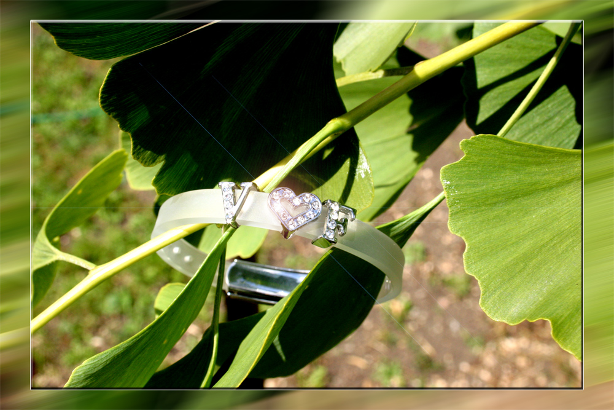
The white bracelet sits 13 cm from the camera.
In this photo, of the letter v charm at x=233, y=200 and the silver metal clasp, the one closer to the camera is the letter v charm.
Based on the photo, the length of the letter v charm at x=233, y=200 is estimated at 1 cm.
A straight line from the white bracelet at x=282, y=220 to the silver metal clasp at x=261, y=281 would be 5 cm long.
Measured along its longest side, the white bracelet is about 6 cm.
